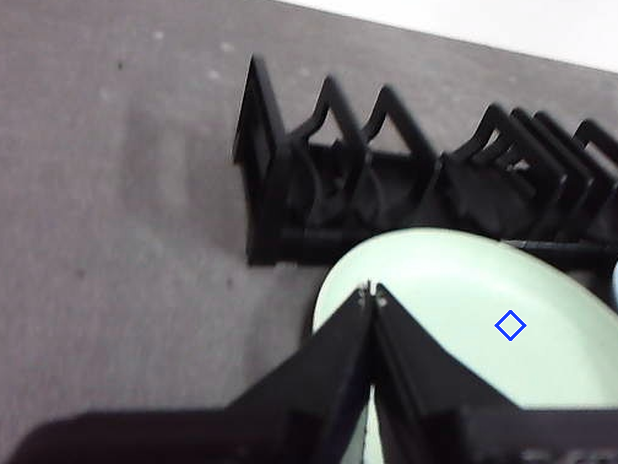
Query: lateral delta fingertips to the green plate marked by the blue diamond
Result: 0.086 metres to the right
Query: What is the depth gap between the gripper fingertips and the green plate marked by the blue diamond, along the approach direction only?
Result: 0.178 metres
